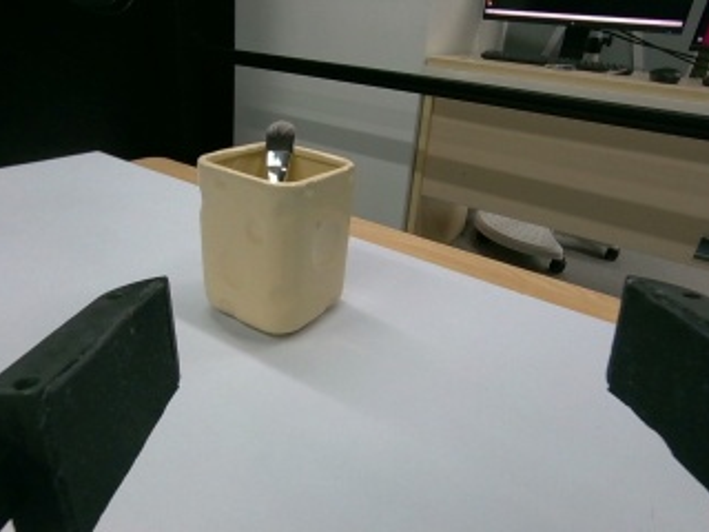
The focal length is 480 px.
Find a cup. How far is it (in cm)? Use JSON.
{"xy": [275, 224], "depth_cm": 27.8}
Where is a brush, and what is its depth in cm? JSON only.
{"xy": [278, 138], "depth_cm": 34.0}
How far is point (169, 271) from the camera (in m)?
0.392
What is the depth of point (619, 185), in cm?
126.1
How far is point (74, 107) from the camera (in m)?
1.278
